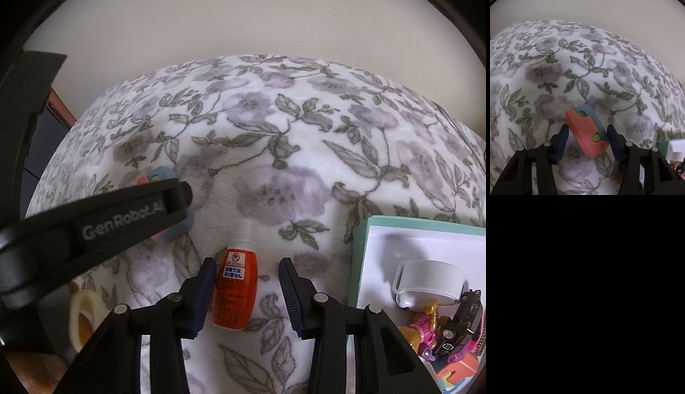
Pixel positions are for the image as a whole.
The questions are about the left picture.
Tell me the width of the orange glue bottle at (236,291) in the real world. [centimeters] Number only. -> 2.4
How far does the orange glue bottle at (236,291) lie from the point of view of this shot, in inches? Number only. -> 4.0
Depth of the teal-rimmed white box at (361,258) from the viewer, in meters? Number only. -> 0.092
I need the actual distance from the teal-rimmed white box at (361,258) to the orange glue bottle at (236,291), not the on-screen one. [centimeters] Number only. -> 7.6
